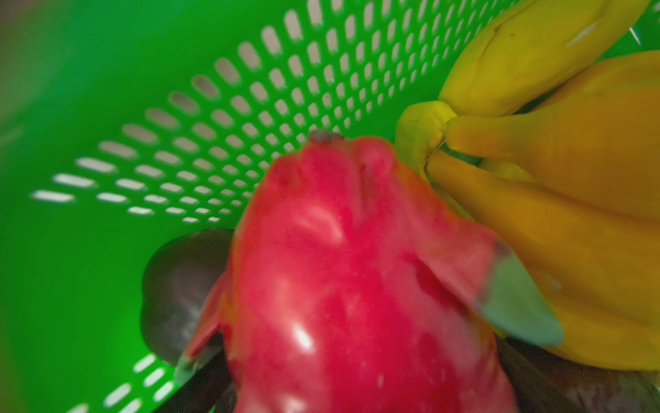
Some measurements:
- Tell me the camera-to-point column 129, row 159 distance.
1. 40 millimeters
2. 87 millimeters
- 2. 87 millimeters
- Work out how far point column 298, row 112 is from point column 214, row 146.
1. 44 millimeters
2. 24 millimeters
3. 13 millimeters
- 1. 44 millimeters
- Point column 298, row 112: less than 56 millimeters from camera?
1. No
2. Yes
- 1. No
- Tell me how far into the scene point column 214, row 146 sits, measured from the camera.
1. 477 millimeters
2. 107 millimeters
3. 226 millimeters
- 2. 107 millimeters
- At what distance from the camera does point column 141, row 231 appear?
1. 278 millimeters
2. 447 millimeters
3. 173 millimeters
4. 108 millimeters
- 4. 108 millimeters
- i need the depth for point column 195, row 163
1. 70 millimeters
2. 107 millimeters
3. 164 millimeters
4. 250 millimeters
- 2. 107 millimeters
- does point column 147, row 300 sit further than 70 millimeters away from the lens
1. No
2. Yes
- 2. Yes
